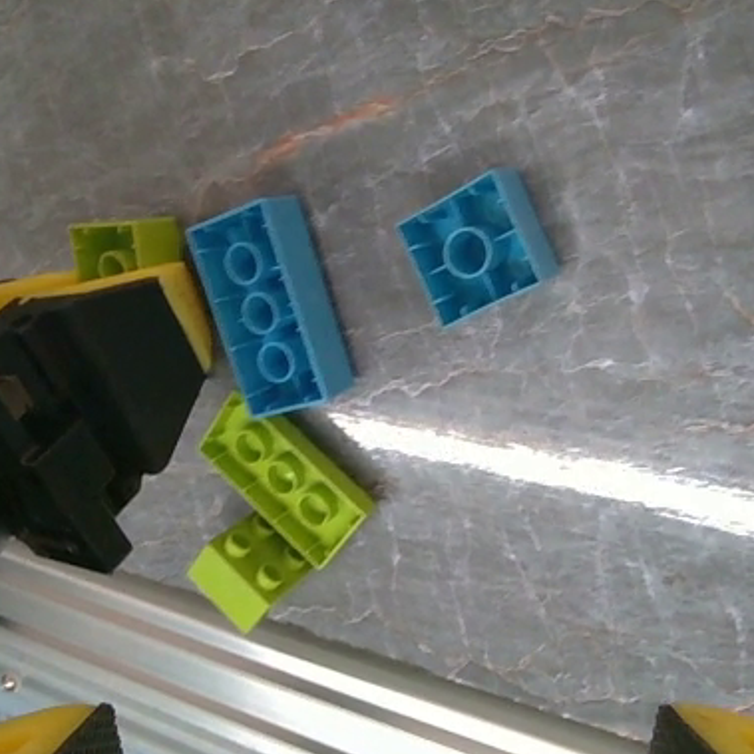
The square blue lego near <478, 245>: how wide?
roughly 34 mm
Which one is more distant from the lens: the long blue lego near <263, 307> or the square blue lego near <478, 245>?
the long blue lego
